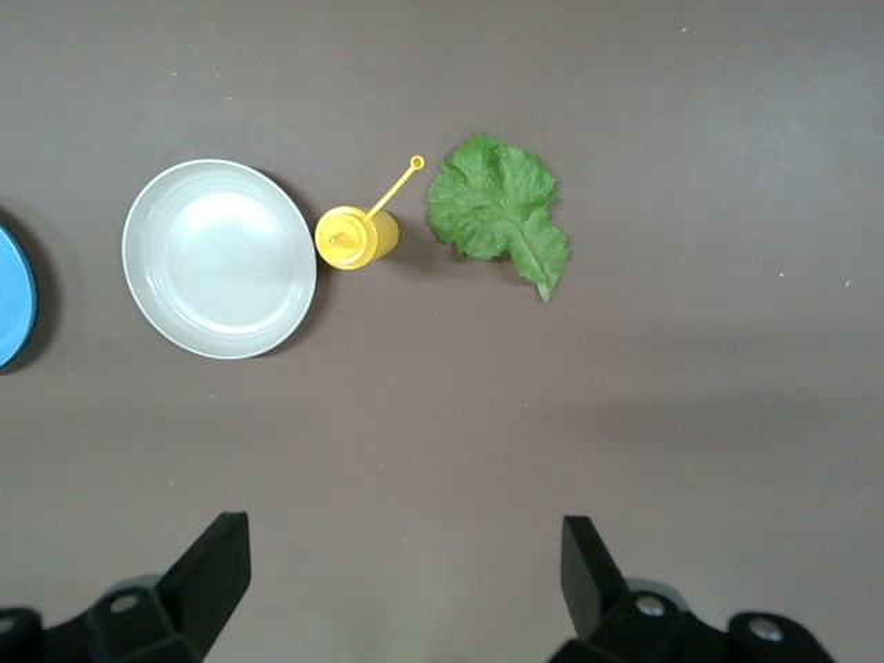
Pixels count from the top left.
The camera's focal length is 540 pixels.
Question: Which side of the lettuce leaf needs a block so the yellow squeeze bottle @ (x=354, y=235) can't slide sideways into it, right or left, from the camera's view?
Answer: left

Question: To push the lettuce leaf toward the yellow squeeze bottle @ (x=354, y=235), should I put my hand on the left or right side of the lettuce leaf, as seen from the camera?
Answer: right

